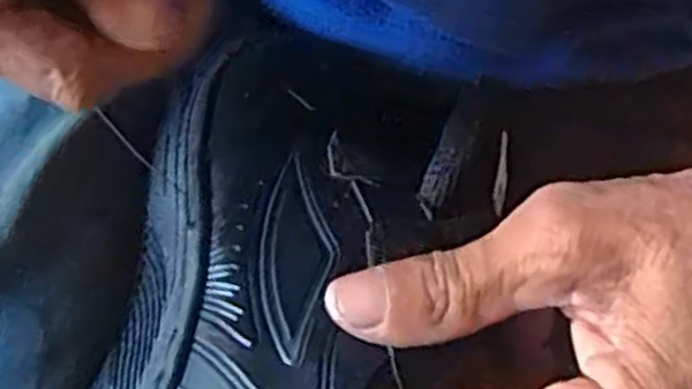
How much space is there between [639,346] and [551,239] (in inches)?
1.05

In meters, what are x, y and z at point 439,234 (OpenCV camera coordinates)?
(0.025, 0.010, 0.233)

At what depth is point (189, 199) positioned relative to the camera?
236 millimetres

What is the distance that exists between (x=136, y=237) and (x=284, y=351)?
0.068 meters

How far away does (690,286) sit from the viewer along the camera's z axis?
18.1 cm

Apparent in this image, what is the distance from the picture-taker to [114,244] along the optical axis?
238 millimetres

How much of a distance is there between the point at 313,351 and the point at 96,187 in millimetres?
90

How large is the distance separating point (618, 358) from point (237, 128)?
0.128 metres

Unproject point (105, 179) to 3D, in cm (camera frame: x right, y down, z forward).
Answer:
(-7.5, -0.4, 24.4)

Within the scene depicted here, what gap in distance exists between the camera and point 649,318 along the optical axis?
0.181 metres

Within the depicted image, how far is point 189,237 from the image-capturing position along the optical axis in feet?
0.750

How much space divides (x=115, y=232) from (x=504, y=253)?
0.115 meters

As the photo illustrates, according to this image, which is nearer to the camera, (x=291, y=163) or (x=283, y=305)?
(x=283, y=305)

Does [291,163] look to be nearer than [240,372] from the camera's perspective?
No

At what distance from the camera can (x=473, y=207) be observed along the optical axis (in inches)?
9.26

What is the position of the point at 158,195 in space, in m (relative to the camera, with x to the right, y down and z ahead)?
(-0.059, 0.000, 0.246)

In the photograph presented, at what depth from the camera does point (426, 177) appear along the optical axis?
24.0cm

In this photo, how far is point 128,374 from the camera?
21.2cm

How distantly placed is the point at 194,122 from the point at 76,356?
0.080 m

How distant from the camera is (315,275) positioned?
0.215m
